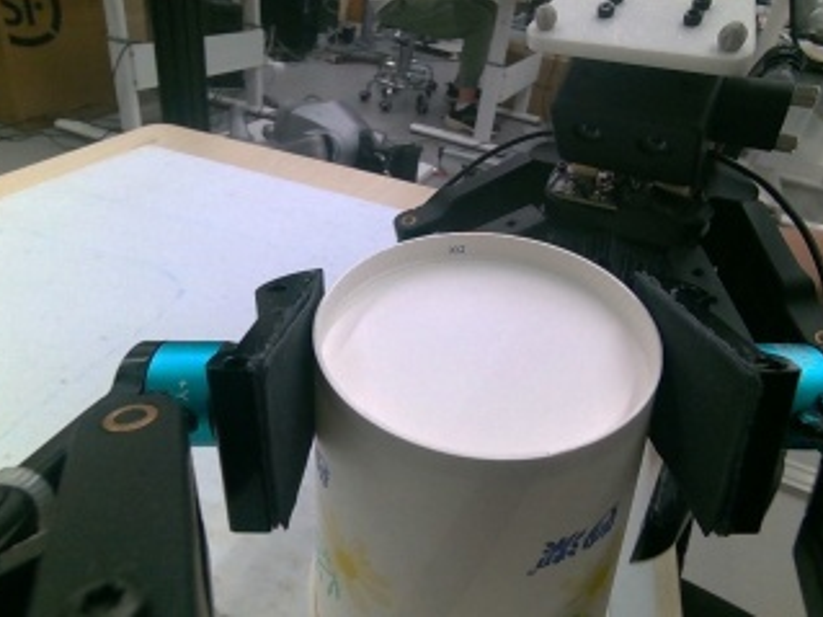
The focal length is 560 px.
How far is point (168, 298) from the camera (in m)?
0.363
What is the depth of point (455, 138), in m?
2.680
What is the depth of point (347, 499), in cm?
8.8
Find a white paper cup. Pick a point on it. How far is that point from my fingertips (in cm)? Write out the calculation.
Where the fingertips would meet: at (477, 337), depth ~ 11.2 cm
White paper cup: at (488, 344), depth ~ 9.3 cm
Ahead = object depth - fingertip depth = 9.3 - 11.2 = -1.9 cm
Right of the fingertips ~ 0.0 cm
Down from the fingertips ~ 0.0 cm
Total distance = sqrt(ahead**2 + right**2 + down**2) = sqrt((-1.9)**2 + 0.0**2 + 0.0**2) = 1.9 cm
